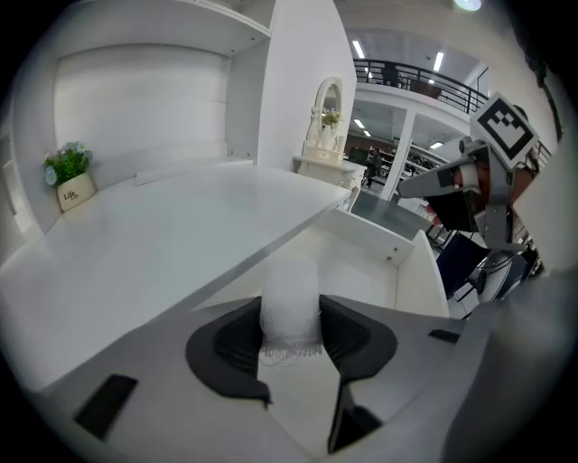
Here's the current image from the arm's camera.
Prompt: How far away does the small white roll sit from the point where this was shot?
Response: About 9.4 centimetres.

